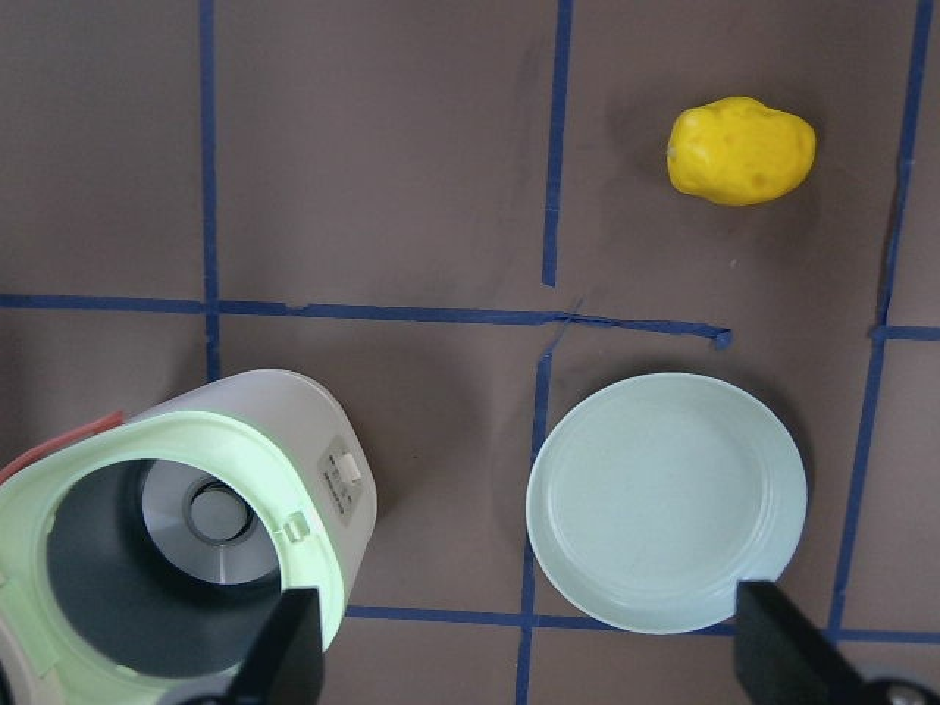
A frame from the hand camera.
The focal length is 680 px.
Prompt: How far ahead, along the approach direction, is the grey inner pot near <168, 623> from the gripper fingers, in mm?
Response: About 260 mm.

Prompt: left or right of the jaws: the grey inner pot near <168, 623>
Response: Left, judging by the image.

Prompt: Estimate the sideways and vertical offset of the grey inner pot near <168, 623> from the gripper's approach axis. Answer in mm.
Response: It's 208 mm left and 145 mm down in the gripper's frame.

